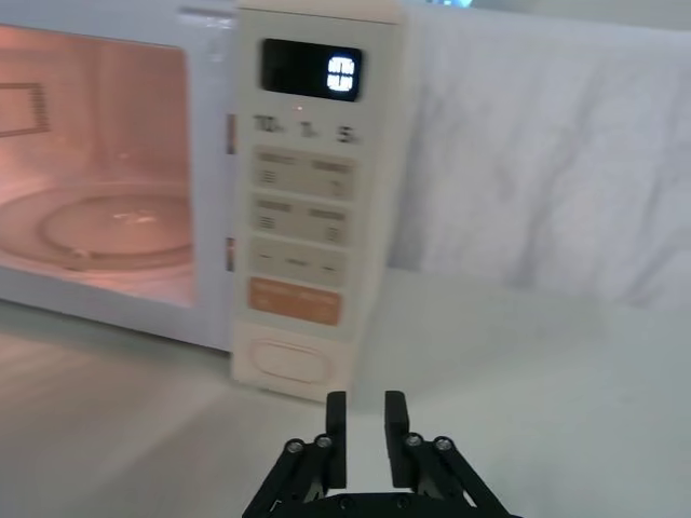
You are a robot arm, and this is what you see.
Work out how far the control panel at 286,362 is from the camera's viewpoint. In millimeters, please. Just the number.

278

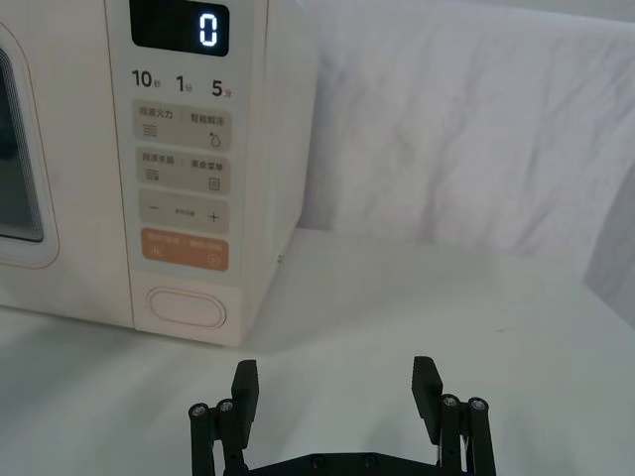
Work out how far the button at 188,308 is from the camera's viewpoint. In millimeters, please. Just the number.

273

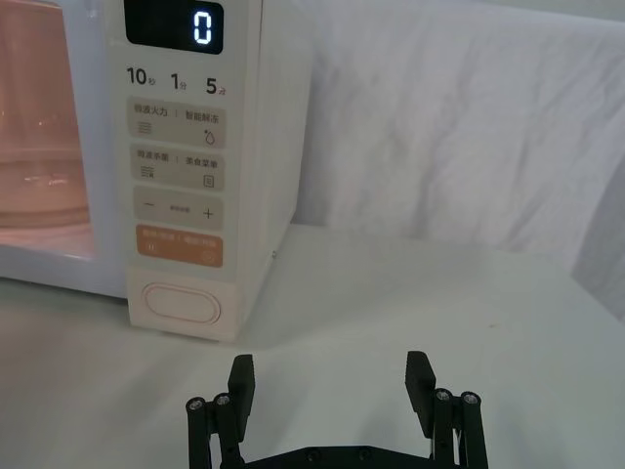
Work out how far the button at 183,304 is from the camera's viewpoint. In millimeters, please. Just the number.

271

